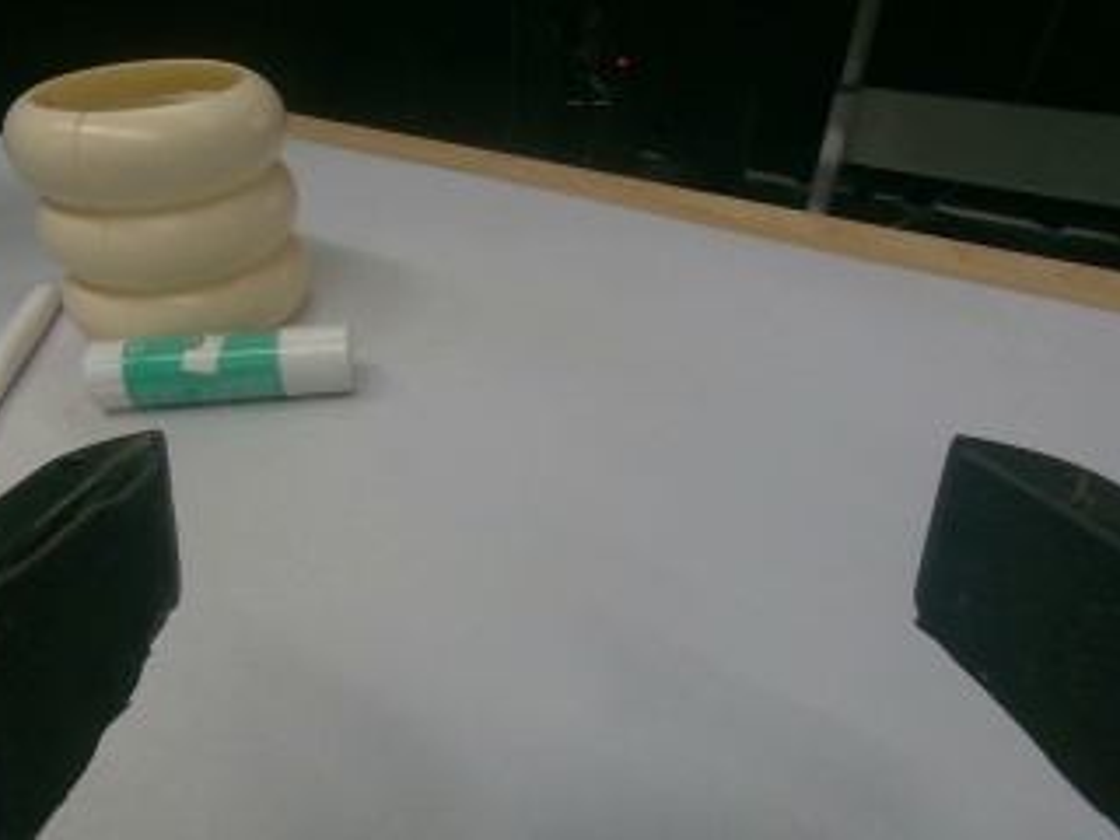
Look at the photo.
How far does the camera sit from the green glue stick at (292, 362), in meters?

0.278

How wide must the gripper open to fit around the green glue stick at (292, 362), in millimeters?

24

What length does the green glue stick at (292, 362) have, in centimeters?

9.5

